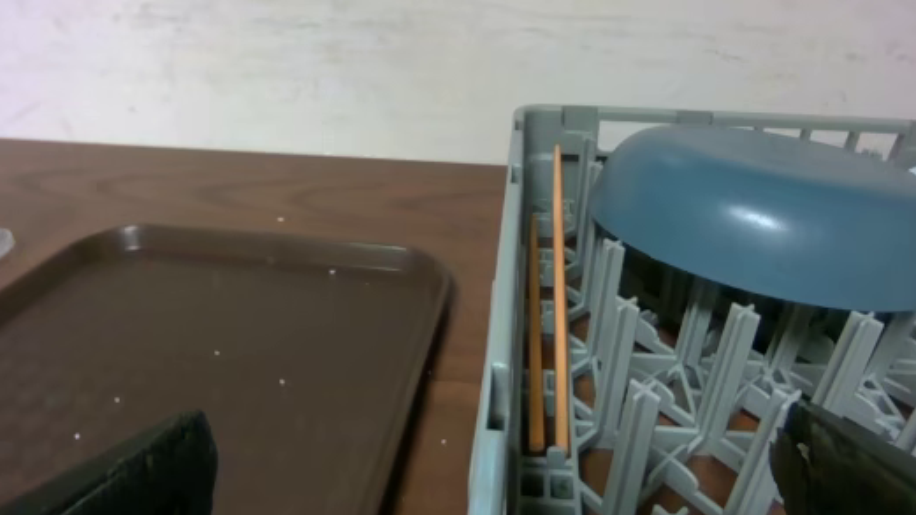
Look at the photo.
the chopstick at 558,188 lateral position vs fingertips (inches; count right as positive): 1.9
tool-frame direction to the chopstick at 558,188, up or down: down
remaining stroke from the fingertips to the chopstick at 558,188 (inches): 12.0
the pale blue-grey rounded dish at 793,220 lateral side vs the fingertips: right
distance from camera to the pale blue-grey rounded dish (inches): 10.1
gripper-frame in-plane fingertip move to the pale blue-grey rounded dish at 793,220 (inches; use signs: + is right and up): 5.5, -1.0
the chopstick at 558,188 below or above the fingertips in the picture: above
